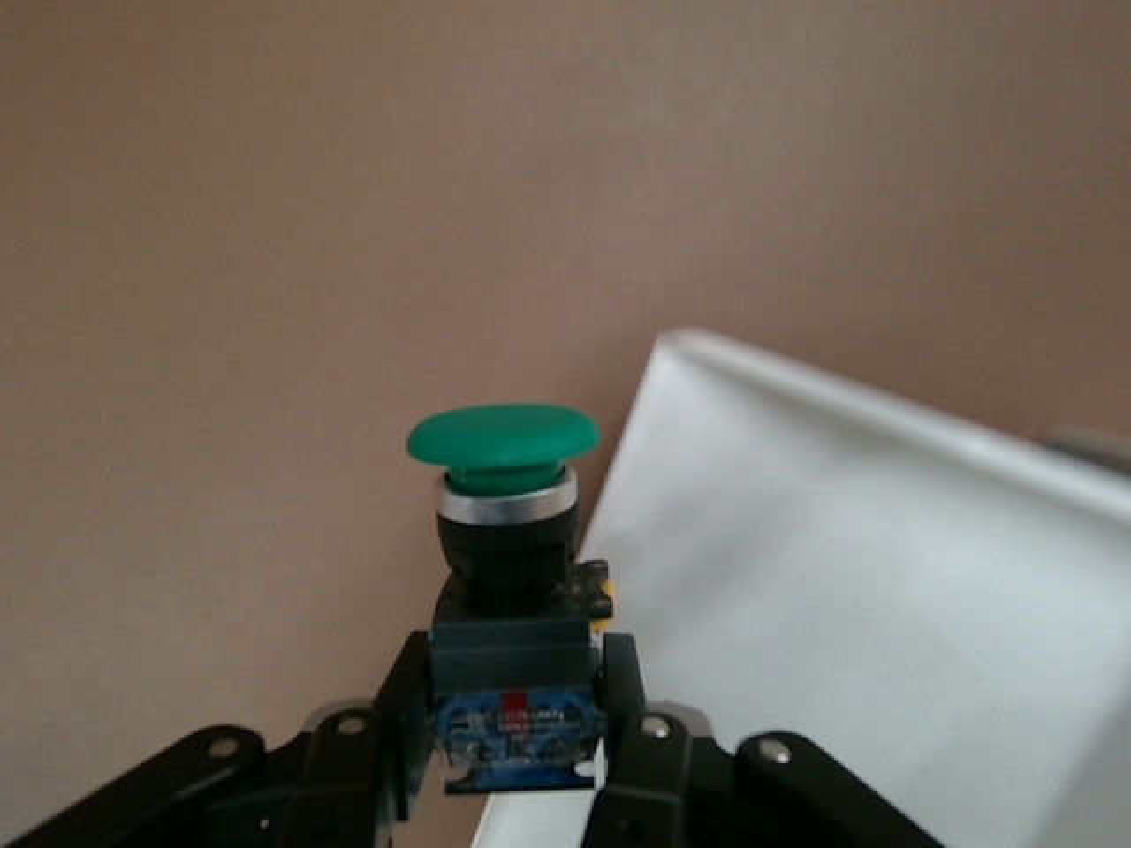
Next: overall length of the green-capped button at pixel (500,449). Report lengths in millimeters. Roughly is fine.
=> 38 millimetres
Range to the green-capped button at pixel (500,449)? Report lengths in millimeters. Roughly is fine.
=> 138 millimetres
